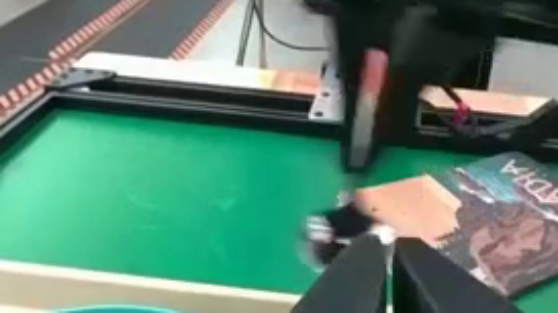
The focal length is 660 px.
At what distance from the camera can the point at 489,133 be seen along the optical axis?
2.185 feet

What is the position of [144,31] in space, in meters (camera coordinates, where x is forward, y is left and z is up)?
(3.397, 0.674, 0.632)

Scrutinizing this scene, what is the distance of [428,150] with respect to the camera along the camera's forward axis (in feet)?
2.216

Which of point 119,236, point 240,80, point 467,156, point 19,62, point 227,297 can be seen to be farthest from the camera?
point 19,62

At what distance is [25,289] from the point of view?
462 millimetres

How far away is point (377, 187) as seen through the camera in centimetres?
59.7

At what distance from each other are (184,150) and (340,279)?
594mm

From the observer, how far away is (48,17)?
358.5 cm

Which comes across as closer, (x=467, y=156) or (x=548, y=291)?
(x=548, y=291)

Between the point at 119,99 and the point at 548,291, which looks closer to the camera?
the point at 548,291

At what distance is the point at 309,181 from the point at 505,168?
193 mm

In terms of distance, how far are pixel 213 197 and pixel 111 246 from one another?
0.343ft

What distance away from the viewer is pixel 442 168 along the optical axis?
0.649 meters

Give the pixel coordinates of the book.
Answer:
(505,224)

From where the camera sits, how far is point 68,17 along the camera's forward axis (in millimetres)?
3592

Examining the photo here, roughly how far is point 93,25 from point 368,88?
343.5cm

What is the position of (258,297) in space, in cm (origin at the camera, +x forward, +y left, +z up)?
(43.8, 1.2, -9.2)

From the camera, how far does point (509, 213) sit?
0.567 metres
